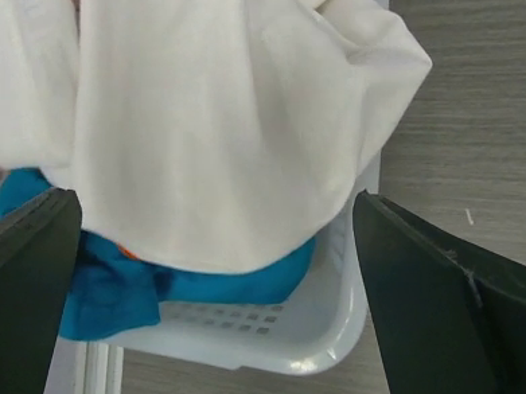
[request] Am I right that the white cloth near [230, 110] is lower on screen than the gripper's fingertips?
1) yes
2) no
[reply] 2
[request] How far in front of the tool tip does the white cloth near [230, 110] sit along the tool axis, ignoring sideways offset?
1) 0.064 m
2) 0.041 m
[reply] 1
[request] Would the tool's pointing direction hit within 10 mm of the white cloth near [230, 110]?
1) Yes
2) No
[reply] 2
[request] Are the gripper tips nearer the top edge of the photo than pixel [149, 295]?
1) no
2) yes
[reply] 2
